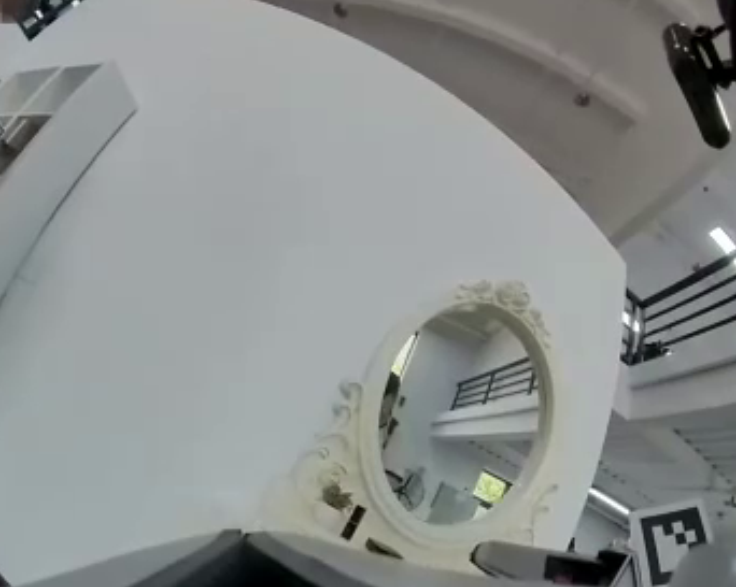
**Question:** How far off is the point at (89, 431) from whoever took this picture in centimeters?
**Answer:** 58.6

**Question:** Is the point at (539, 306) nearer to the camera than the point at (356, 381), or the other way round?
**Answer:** point at (356, 381)

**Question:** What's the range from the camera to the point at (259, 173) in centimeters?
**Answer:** 104.5

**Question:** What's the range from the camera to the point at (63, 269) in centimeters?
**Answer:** 77.3

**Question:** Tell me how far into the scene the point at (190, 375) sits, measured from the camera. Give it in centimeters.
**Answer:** 72.1

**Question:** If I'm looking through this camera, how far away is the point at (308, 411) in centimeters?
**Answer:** 75.2

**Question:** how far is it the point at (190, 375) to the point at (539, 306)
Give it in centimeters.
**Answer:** 99.6

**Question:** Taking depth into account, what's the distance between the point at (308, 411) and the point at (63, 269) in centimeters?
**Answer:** 93.5

